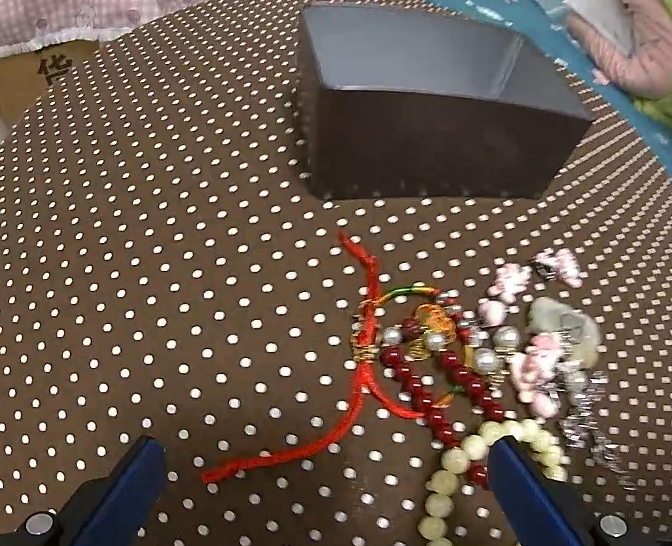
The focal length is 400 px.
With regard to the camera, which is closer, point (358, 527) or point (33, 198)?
point (358, 527)

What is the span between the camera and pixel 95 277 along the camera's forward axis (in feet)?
0.539

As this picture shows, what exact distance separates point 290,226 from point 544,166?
0.467 feet

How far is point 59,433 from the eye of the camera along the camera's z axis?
0.127 m

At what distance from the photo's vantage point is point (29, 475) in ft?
0.377

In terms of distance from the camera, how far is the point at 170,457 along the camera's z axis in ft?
0.426

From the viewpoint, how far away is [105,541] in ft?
0.198

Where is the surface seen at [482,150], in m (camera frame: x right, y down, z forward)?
(0.071, -0.062, 0.182)

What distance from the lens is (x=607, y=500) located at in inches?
5.25

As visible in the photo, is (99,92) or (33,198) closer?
(33,198)

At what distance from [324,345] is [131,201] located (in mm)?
126

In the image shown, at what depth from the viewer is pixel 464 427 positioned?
148mm

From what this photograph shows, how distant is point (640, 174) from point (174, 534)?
393mm

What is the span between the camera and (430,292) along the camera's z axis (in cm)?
17.3

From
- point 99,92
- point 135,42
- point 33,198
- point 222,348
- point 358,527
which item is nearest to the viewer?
point 358,527

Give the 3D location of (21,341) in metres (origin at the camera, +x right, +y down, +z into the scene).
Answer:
(-0.149, 0.027, 0.145)

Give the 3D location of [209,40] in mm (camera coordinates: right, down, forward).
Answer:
(-100, -194, 278)

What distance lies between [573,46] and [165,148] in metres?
1.438

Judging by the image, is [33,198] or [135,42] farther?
[135,42]

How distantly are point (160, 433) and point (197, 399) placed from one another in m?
0.020

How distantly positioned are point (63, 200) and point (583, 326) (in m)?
0.281

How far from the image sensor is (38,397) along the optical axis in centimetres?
13.3

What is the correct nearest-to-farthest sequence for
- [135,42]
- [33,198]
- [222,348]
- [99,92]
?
[222,348] → [33,198] → [99,92] → [135,42]
